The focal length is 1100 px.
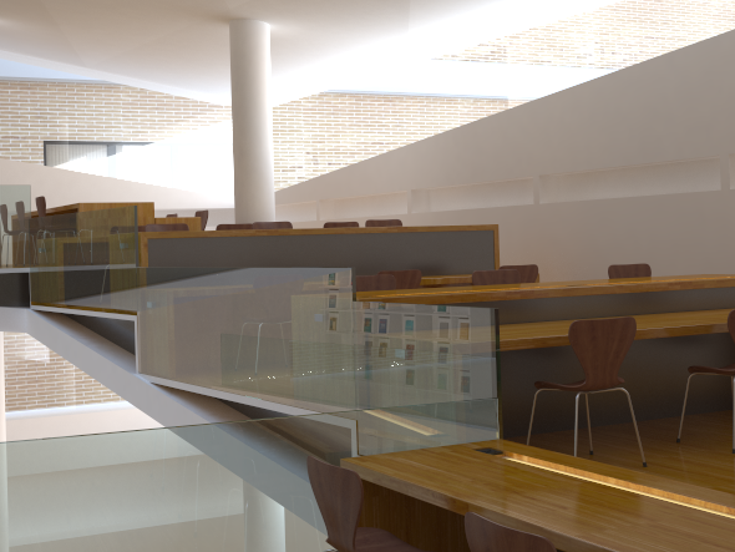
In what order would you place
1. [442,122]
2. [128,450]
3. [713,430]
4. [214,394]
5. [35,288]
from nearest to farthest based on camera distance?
[128,450]
[713,430]
[214,394]
[35,288]
[442,122]

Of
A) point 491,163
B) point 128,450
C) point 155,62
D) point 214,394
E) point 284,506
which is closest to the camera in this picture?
point 128,450

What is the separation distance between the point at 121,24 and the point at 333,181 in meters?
3.26

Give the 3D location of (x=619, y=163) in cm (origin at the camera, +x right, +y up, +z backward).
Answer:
(208, 93, -929)

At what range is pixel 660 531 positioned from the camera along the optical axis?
10.5 ft

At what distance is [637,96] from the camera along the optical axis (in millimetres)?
9082

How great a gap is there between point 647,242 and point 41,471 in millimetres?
6263

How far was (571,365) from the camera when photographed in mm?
6233

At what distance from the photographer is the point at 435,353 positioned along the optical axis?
16.6 ft

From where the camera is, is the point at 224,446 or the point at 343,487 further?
the point at 224,446

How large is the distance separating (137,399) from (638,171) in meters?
4.57

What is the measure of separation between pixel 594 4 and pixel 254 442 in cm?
661

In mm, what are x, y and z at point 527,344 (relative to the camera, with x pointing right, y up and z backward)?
(734, -314, -5177)

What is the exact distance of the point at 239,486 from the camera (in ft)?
13.8

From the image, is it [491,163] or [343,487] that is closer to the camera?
[343,487]

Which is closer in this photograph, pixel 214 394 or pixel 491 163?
pixel 214 394

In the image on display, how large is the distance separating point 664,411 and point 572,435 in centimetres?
81

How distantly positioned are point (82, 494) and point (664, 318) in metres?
3.52

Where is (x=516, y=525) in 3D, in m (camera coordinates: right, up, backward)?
(0.44, -0.74, -3.36)

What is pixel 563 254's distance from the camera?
9.97 meters

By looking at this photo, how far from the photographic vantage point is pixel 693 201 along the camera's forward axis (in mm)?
8623

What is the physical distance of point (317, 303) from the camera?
5.88 meters

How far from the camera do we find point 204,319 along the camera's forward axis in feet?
23.0
